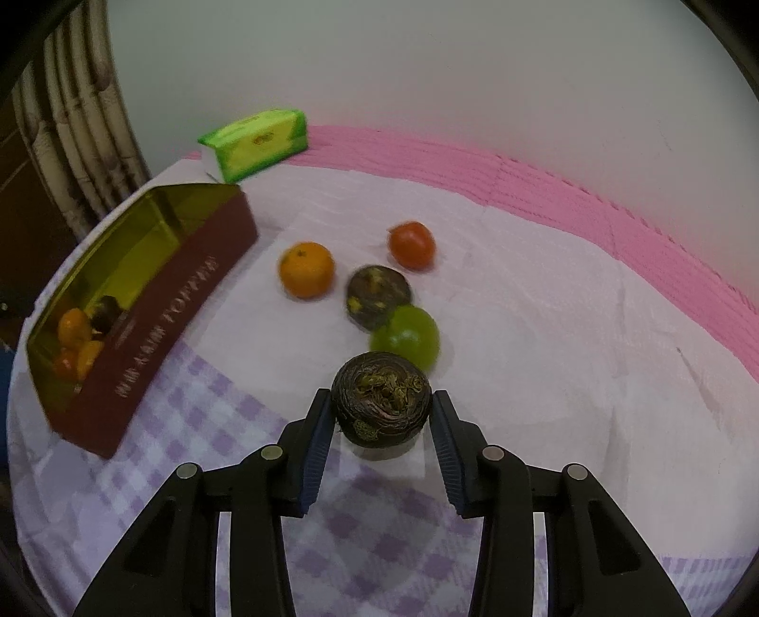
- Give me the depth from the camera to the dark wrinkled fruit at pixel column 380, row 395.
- 10.6 cm
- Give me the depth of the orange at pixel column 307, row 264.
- 17.6 cm
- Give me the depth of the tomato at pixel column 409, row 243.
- 19.1 cm
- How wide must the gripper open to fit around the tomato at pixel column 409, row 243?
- 3.1 cm
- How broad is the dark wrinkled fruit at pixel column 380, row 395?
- 3.9 cm
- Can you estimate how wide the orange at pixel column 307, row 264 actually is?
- 3.6 cm
